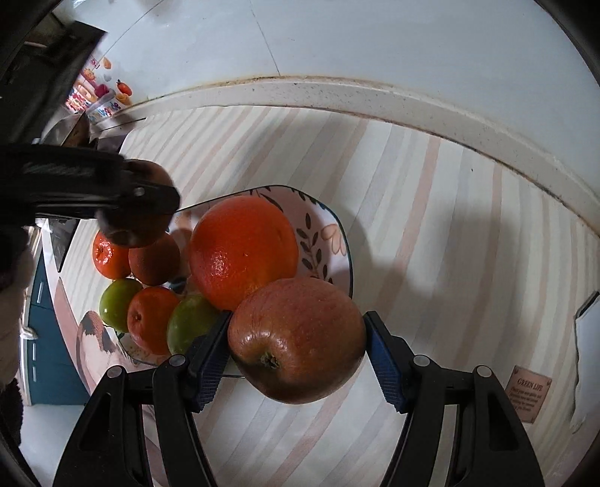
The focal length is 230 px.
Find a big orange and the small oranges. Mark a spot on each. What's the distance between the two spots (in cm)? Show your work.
Big orange: at (244, 245), depth ≈ 12.4 cm
Small oranges: at (111, 257), depth ≈ 18.2 cm
Difference across the image ≈ 16.4 cm
Depth difference = 18.2 − 12.4 = 5.8 cm
Distance = √(difference across the image² + depth difference²) = √(16.4² + 5.8²) = 17.4 cm
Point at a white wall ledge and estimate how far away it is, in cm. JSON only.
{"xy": [338, 94], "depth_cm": 22.2}
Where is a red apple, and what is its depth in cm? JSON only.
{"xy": [296, 337], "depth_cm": 8.3}
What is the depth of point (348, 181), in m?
0.211
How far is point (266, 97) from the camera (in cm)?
27.1
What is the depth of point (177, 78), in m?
0.284
